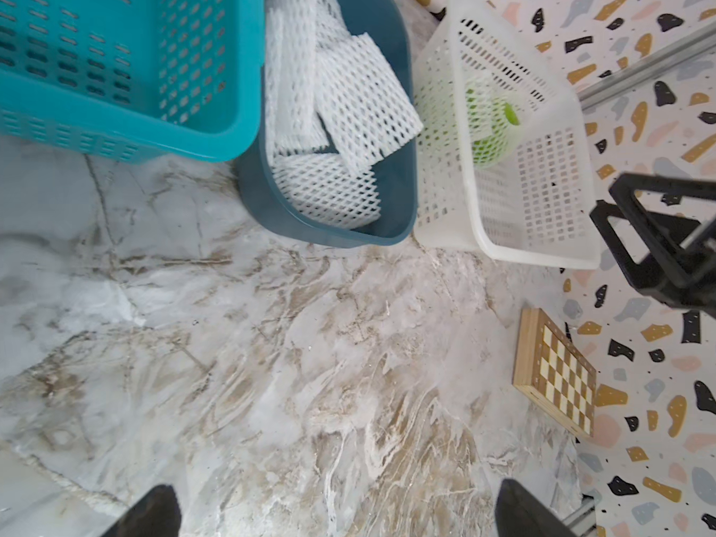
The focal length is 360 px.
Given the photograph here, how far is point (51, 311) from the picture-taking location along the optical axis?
0.665 feet

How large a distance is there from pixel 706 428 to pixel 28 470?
33.52 inches

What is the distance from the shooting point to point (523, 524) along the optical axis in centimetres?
7.7

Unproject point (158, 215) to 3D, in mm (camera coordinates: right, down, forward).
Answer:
(-144, -35, 253)

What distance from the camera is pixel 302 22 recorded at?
0.267 m

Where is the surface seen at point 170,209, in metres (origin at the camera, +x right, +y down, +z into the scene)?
(-0.138, -0.039, 0.258)

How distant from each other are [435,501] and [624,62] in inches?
30.39

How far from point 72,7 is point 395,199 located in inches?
10.57

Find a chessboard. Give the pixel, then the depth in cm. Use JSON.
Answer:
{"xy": [555, 374], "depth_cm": 56.9}

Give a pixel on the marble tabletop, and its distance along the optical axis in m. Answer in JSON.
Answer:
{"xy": [220, 353], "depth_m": 0.263}

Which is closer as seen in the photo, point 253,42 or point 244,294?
point 253,42

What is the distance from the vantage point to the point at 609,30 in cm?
63.7

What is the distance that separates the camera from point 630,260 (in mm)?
340

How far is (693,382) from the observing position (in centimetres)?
60.5

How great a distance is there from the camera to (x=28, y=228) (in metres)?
0.203

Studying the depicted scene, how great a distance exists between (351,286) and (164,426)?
0.199 meters

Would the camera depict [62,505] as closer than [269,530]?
Yes

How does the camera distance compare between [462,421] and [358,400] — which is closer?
[358,400]

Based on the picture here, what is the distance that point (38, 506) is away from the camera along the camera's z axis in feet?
0.595
